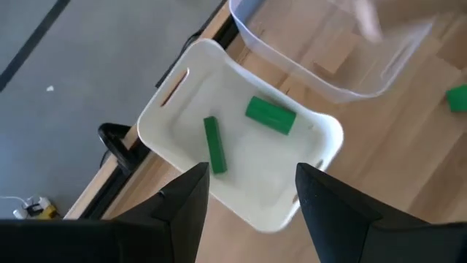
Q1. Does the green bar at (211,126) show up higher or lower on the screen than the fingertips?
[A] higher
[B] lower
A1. A

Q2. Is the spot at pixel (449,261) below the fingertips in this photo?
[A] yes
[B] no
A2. A

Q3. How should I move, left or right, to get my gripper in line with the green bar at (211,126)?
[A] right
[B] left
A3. B

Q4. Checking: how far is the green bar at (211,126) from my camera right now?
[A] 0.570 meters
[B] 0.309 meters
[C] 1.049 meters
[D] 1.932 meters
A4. B

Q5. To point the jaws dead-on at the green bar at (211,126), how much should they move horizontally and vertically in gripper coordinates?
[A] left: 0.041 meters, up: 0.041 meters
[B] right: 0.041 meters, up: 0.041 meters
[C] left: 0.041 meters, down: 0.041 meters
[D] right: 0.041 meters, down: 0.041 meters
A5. C

